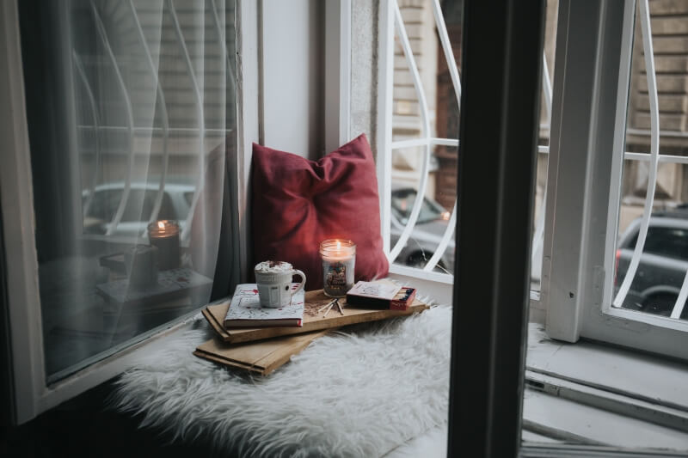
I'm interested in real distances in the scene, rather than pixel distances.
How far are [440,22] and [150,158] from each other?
1.03 m

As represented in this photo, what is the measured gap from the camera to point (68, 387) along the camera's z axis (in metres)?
1.12

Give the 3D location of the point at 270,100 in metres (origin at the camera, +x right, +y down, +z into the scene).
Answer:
(-0.21, -0.37, 1.63)

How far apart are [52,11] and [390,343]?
96 cm

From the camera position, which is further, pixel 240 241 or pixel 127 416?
pixel 240 241

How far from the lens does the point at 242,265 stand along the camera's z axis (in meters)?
1.60

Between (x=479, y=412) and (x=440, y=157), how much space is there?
18.1 ft

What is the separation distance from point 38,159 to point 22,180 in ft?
0.17

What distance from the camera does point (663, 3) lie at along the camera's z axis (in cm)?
116

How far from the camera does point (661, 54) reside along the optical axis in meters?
1.18

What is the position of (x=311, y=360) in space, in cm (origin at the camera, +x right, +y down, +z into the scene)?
(-7, 28, 122)

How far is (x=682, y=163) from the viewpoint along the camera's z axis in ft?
3.94

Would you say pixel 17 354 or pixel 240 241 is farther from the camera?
pixel 240 241

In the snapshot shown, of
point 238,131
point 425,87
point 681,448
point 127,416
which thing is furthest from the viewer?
point 425,87

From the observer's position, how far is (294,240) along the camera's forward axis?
1.55m

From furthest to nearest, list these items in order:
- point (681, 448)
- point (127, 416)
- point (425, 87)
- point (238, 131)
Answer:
point (425, 87) → point (238, 131) → point (127, 416) → point (681, 448)

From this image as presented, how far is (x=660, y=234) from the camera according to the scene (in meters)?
1.26

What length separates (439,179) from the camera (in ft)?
20.9

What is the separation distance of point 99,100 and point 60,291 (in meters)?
0.38

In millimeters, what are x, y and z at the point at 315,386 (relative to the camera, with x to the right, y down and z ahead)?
(-57, 312, 1128)

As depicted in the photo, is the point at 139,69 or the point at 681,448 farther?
the point at 139,69

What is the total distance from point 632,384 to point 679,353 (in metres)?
0.18

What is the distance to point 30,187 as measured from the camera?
1.01 m
